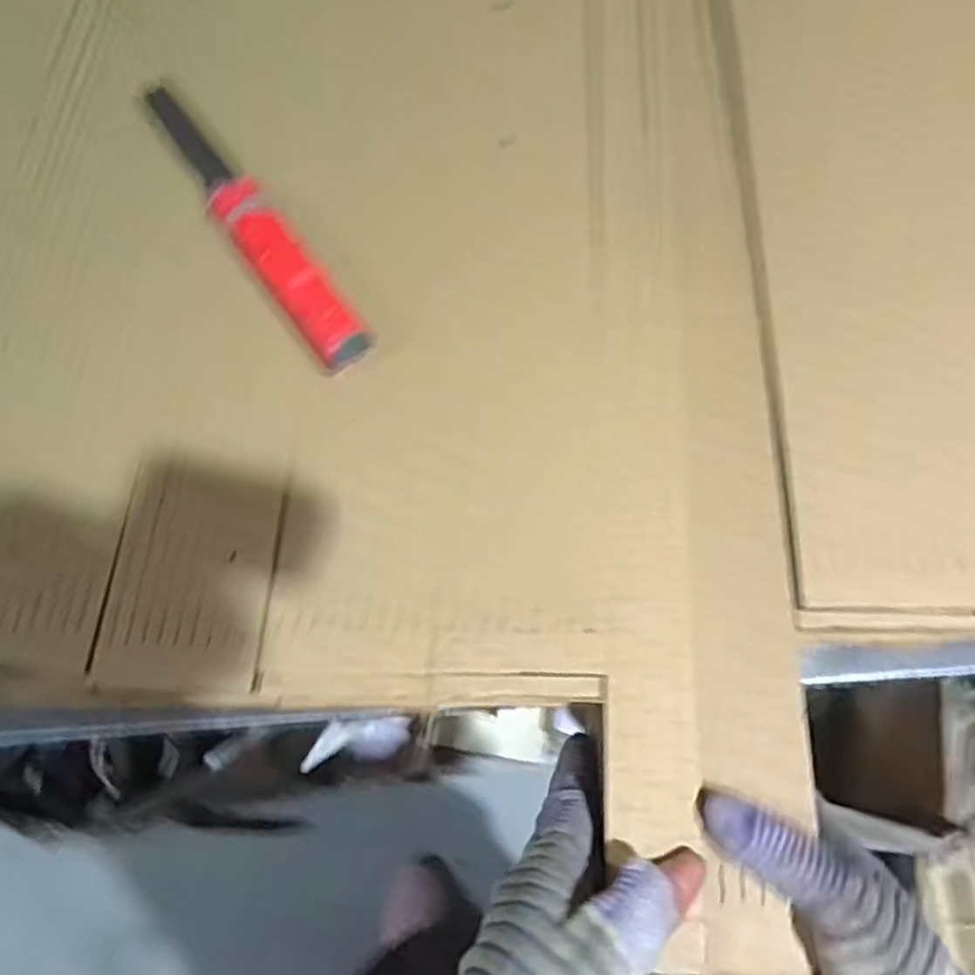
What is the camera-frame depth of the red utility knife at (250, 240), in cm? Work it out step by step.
Edge pixels: (149, 87), (357, 361)
True size across the view ≈ 19.9 cm
Size in the image = √((357 − 149)² + (361 − 87)²) = 344 px
Focal length ≈ 700 px
Depth = focal length × true size ÷ size in the image = 700 × 19.9 ÷ 344 = 40.5 cm
